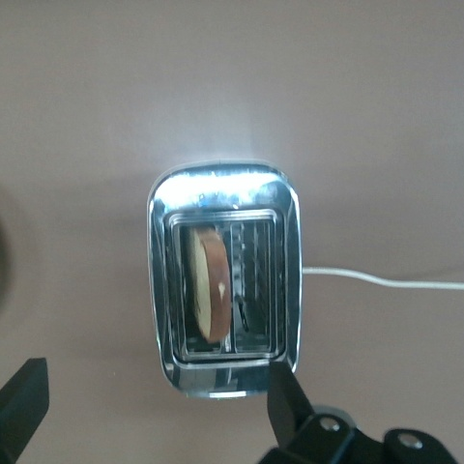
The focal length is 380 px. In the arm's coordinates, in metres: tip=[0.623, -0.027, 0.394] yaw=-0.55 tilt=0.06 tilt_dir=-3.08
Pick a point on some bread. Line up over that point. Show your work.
Bread: pixel (211, 287)
Where the gripper would land: (184, 260)
Error right in the picture ≈ 0.025 m
Error up in the picture ≈ -0.013 m
Picture right, in the arm's axes = (cos(yaw), sin(yaw)) = (cos(-0.55), sin(-0.55)) = (0.853, -0.523)
Picture up, in the arm's axes = (-sin(yaw), cos(yaw)) = (0.523, 0.853)
Move = error right × picture right + error up × picture up = 0.025 × (0.853, -0.523) + (-0.013) × (0.523, 0.853) = (0.015, -0.024) m
Goal = tip + move = (0.623, -0.027) + (0.015, -0.024) = (0.638, -0.051) m
Length of the move = √(0.015² + (-0.024)²) = 0.028 m
Lined up before moving (within 0.02 m)? 0.028 ≥ 0.02, so no
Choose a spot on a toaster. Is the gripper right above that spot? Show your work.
Toaster: pixel (209, 375)
Where the gripper would land: (184, 260)
Error right in the picture ≈ 0.024 m
Error up in the picture ≈ -0.124 m
Picture right, in the arm's axes = (cos(yaw), sin(yaw)) = (cos(-0.55), sin(-0.55)) = (0.853, -0.523)
Picture up, in the arm's axes = (-sin(yaw), cos(yaw)) = (0.523, 0.853)
Move = error right × picture right + error up × picture up = 0.024 × (0.853, -0.523) + (-0.124) × (0.523, 0.853) = (-0.044, -0.118) m
Goal = tip + move = (0.623, -0.027) + (-0.044, -0.118) = (0.579, -0.145) m
Length of the move = √((-0.044)² + (-0.118)²) = 0.126 m
Lined up (within 0.02 m)? 0.126 ≥ 0.02, so no
